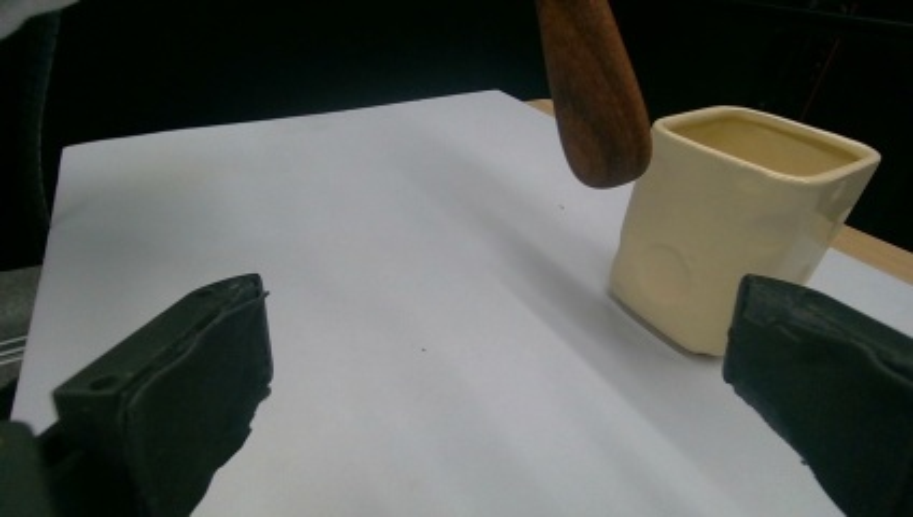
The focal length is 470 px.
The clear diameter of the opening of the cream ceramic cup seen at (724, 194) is 8.1cm.
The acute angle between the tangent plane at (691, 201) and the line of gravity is 1 deg.
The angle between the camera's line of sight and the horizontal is 36 deg.
